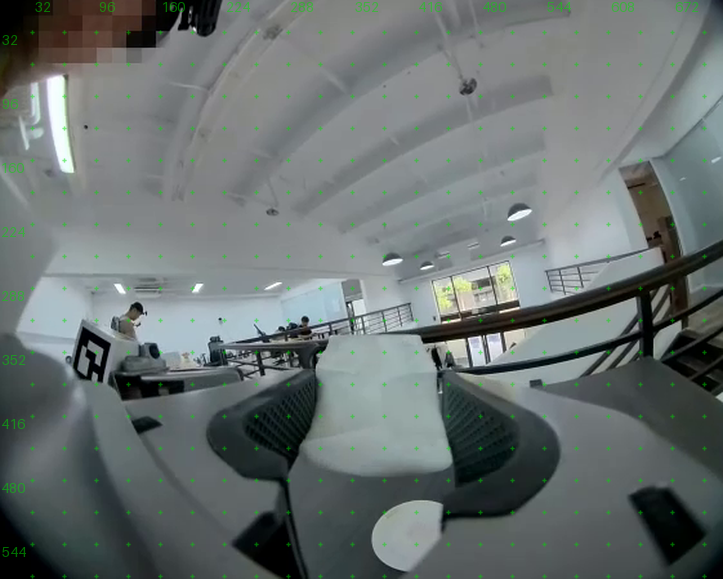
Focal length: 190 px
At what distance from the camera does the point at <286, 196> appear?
Approximately 13.2 feet.
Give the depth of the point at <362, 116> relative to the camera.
Approximately 7.6 feet.
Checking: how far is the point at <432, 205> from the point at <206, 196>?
Approximately 17.9 feet.
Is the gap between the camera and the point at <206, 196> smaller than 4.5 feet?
No.
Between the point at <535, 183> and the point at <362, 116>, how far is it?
Approximately 16.9 feet.
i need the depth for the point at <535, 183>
Approximately 12.5 feet.
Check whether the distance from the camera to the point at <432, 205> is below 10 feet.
No.
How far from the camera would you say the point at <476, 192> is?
Approximately 14.7 feet.
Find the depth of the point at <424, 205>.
Approximately 16.4 feet.
